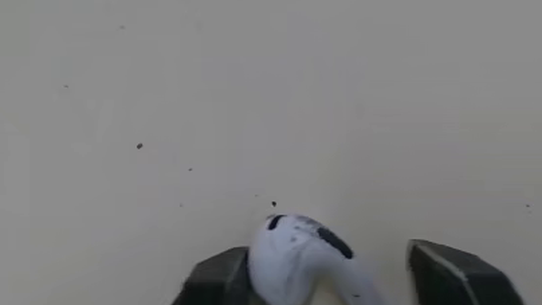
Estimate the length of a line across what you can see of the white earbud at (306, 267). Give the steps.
Actual size ≈ 2.5 cm
Edges: (249, 250), (378, 289)
Apparent size = sqrt((378 - 249)^2 + (289 - 250)^2) = 135 px
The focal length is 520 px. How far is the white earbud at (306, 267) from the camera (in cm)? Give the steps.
Distance from the camera = focal length * actual size / apparent size = 520 * 2.5 / 135 = 9.6 cm
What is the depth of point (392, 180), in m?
0.109
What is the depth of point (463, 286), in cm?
7.5
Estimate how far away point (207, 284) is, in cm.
7.7
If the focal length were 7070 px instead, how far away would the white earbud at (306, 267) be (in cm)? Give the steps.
Distance from the camera = focal length * actual size / apparent size = 7070 * 2.5 / 135 = 130.9 cm
